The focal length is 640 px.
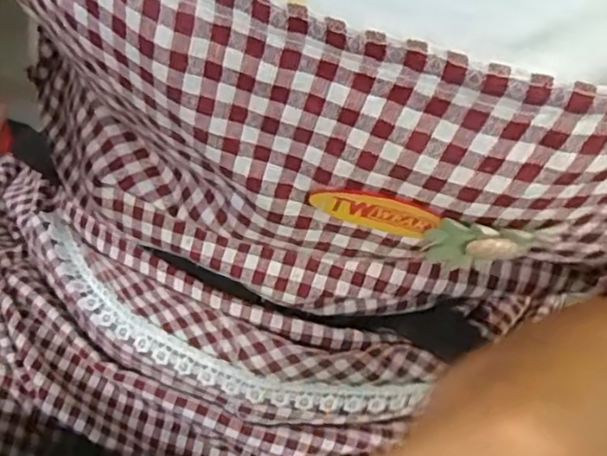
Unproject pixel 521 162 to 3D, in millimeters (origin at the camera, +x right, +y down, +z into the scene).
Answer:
(57, -17, 185)

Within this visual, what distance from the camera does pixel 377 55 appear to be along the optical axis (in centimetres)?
16.9

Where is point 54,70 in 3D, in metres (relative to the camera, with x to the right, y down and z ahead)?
(-0.127, -0.079, 0.314)

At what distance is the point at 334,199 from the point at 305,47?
0.06 meters

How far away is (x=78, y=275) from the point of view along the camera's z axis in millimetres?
340

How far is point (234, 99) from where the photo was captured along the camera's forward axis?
192mm

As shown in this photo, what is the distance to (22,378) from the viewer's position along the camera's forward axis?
334 mm

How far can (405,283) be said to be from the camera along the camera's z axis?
0.28m

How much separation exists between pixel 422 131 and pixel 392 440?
21.7 centimetres

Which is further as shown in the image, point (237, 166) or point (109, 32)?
point (237, 166)

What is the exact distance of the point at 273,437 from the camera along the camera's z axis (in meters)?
0.33

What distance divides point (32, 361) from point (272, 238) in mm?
180

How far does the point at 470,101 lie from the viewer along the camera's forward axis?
174mm

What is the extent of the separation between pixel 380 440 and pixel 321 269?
12.4cm

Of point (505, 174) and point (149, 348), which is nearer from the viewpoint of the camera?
point (505, 174)

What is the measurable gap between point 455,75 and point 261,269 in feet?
0.44

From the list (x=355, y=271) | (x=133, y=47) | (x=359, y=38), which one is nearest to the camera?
(x=359, y=38)

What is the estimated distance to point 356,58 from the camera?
0.563ft

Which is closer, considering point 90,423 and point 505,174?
point 505,174

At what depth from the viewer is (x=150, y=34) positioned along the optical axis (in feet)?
0.59

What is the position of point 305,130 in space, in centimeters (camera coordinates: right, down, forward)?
(-0.1, -2.8, 19.5)

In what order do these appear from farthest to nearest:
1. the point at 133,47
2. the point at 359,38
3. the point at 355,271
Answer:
1. the point at 355,271
2. the point at 133,47
3. the point at 359,38

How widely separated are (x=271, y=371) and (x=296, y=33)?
0.18 m
